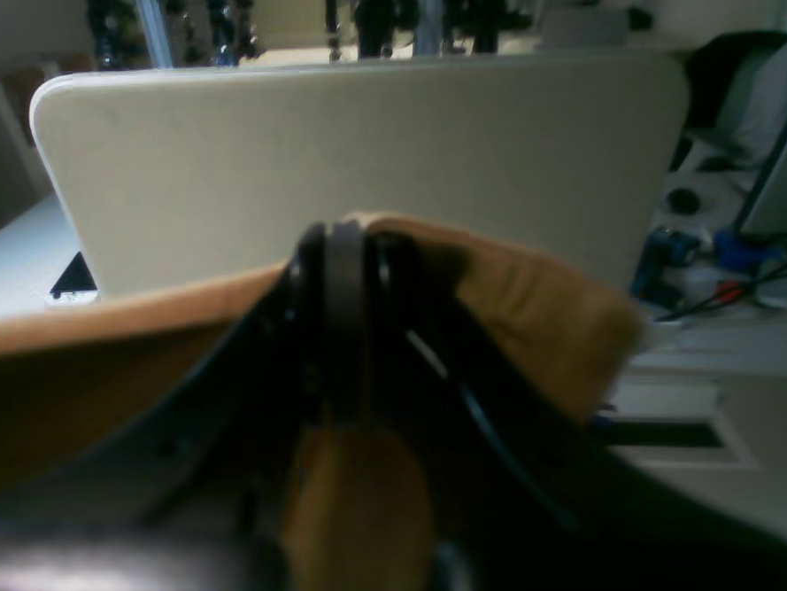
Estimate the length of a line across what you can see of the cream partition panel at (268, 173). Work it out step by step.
Actual span ≈ 73.7 cm
Opposite edges: (49, 176), (666, 169)
Span in pixels = √((666 − 49)² + (176 − 169)²) = 617 px
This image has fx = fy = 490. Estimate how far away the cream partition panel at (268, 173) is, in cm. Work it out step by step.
Depth = focal length × actual span ÷ span in pixels = 490 × 73.7 ÷ 617 = 58.5 cm
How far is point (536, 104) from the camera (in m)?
0.523
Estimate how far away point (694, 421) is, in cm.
67.7
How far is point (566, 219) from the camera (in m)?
0.609
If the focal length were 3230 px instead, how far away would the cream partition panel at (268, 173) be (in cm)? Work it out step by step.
Depth = focal length × actual span ÷ span in pixels = 3230 × 73.7 ÷ 617 = 385.8 cm
